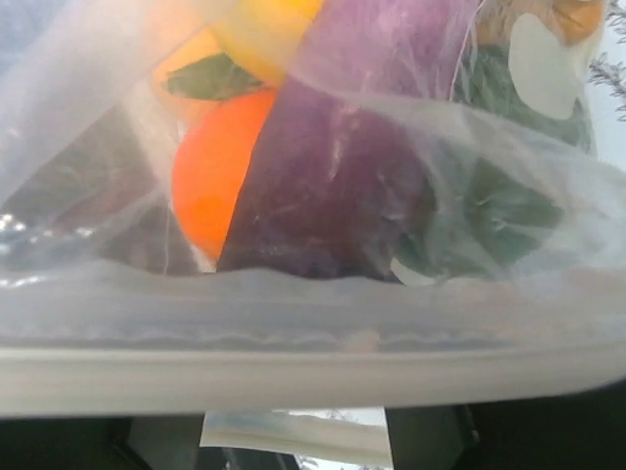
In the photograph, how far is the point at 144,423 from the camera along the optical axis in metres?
0.072

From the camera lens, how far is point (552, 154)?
0.188 m

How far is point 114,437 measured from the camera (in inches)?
2.38

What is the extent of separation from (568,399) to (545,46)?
180mm

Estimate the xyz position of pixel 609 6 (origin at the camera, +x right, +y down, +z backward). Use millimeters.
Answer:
(107, -83, -173)

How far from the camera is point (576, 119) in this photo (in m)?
0.185

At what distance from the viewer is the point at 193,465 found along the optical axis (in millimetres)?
106

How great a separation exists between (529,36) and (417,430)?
0.541 ft

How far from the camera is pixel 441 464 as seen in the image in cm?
7.1

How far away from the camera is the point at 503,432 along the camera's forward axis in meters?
0.052

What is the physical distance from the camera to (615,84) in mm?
176

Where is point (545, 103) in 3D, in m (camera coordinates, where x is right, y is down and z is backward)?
(0.091, -0.051, -0.188)

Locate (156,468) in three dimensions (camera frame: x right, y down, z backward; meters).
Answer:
(-0.025, 0.037, -0.077)

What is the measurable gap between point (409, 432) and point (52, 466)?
6.2 cm

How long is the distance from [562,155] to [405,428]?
0.140 metres

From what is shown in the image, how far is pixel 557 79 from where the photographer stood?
7.29 inches
